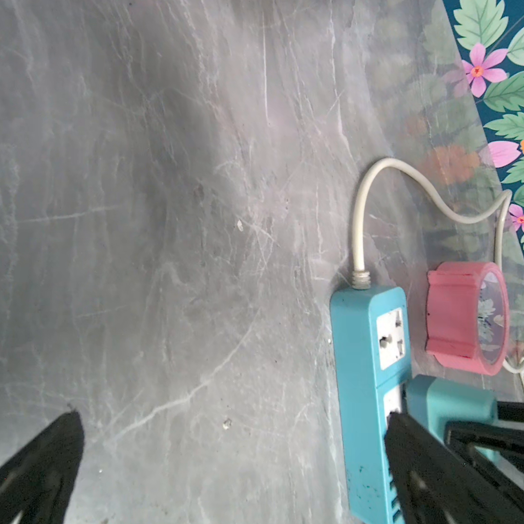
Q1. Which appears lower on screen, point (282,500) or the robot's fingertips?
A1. point (282,500)

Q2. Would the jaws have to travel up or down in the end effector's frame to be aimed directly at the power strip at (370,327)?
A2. down

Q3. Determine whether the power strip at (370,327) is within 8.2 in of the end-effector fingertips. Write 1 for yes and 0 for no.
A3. 1

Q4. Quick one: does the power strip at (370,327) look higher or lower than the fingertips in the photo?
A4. higher

